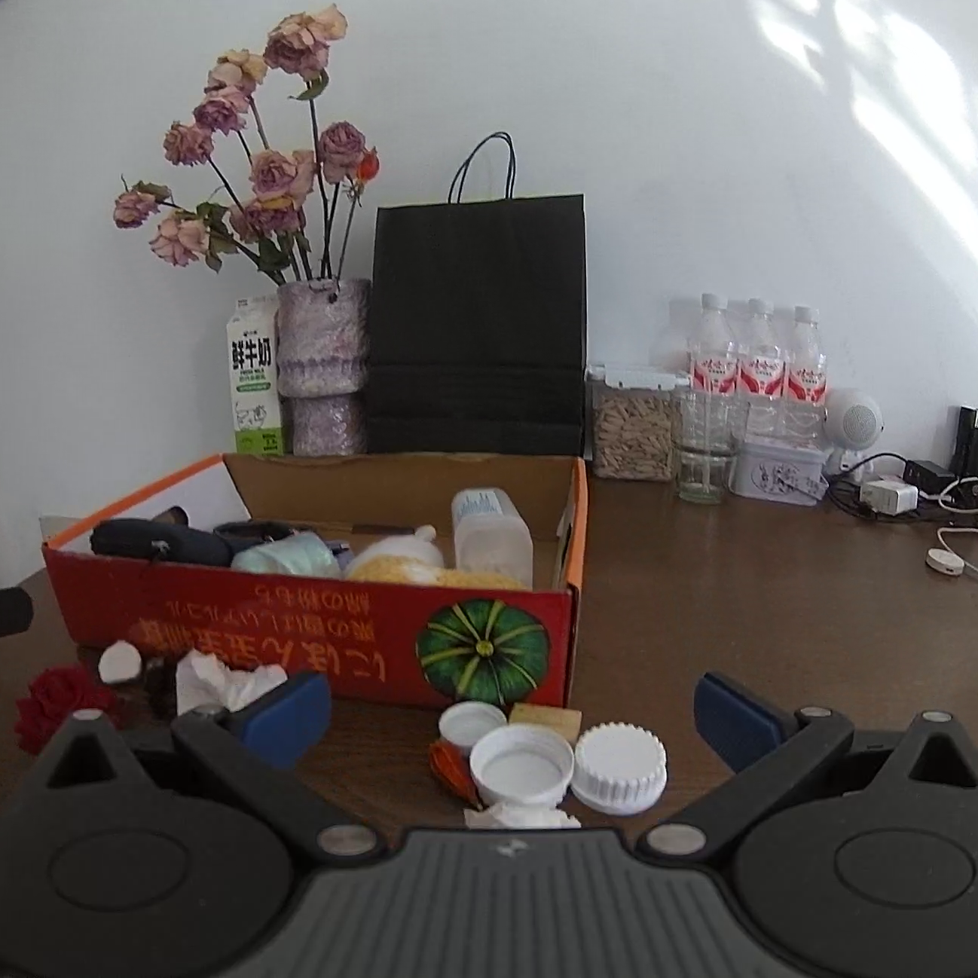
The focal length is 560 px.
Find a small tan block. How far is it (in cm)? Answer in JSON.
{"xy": [546, 717], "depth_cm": 23.9}
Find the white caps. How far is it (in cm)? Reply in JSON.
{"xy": [566, 764], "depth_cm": 20.6}
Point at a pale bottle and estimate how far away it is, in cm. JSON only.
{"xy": [489, 529], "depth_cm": 30.6}
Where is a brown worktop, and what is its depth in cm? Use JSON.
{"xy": [778, 603], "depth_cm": 36.1}
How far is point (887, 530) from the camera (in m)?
0.50
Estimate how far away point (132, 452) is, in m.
0.86
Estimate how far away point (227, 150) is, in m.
0.63
